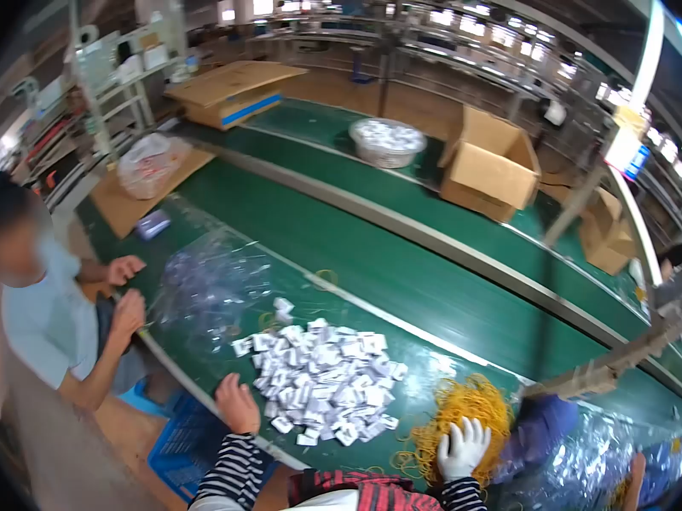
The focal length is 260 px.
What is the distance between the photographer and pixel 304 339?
53.4cm

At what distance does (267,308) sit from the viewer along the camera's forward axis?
593mm

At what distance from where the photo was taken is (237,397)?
1.427 feet

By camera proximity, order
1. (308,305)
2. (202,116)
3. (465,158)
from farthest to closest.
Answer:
(202,116) → (465,158) → (308,305)

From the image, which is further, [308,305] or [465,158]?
[465,158]

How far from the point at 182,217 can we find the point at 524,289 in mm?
1101

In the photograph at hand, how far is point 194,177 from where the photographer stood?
3.069 ft

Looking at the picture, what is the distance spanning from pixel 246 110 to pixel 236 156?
17.67 inches

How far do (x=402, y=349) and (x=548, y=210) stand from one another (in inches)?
36.36

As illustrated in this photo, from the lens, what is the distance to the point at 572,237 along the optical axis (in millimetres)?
866

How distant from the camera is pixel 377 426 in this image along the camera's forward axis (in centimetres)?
44.7

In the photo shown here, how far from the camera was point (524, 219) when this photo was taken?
0.858 metres

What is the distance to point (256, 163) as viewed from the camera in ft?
2.879

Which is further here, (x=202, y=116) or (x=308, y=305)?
(x=202, y=116)

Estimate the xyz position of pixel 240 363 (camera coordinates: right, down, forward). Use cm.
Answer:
(-22.6, 24.0, 52.0)

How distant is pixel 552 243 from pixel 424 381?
0.718 metres

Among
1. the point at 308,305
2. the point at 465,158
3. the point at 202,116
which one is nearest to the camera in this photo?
the point at 308,305

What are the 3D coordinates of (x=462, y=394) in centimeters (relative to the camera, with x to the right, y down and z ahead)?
(27.0, 31.3, 48.0)

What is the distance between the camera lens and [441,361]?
1.783 ft

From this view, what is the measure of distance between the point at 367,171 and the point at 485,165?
0.501 meters

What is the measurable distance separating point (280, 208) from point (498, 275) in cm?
69.2

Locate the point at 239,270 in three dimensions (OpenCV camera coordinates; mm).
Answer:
(-263, 39, 639)
